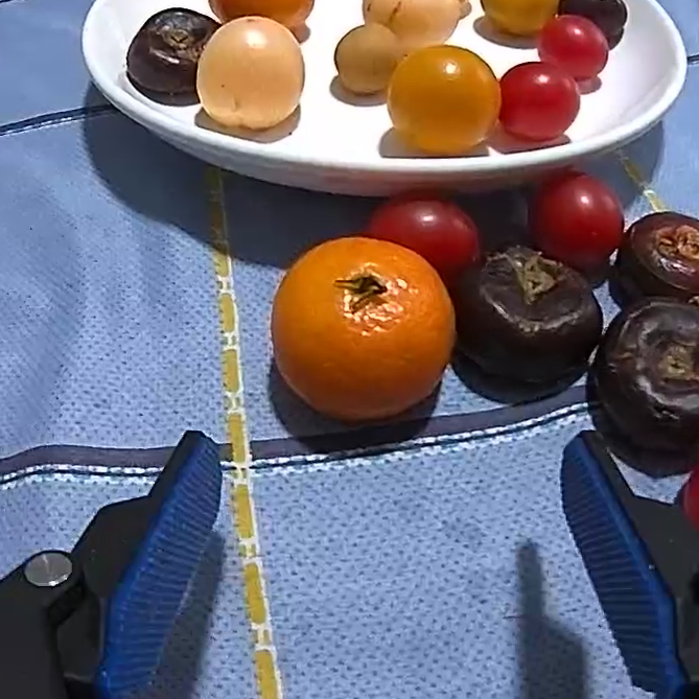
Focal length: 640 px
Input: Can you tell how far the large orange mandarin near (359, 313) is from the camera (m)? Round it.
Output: The distance from the camera to the large orange mandarin near (359, 313) is 0.14 metres.
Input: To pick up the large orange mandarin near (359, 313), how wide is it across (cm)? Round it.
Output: Measured across, the large orange mandarin near (359, 313) comes to 4 centimetres.
